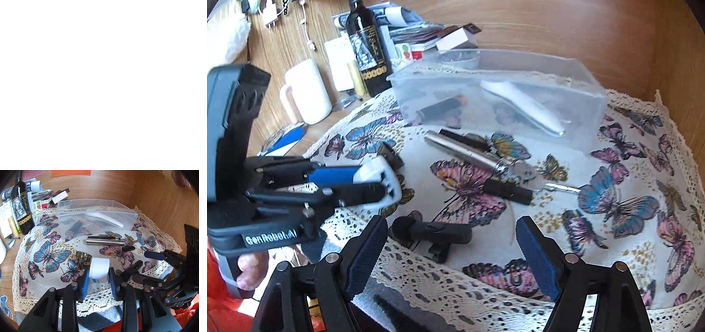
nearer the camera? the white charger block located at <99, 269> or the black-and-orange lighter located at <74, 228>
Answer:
The white charger block.
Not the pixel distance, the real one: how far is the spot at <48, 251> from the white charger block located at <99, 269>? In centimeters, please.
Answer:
13.5 centimetres.
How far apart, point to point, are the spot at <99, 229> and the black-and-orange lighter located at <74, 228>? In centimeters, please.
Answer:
7.3 centimetres.
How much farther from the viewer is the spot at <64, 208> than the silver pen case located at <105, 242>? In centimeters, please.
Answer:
7.3 centimetres.
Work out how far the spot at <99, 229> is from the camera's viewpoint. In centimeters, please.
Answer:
21.9 centimetres.
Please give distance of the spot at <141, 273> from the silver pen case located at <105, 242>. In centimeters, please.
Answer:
11.7 centimetres.
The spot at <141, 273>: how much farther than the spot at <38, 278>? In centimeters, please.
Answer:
4.5 centimetres.
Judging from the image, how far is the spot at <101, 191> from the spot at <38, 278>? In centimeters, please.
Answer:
48.7 centimetres.
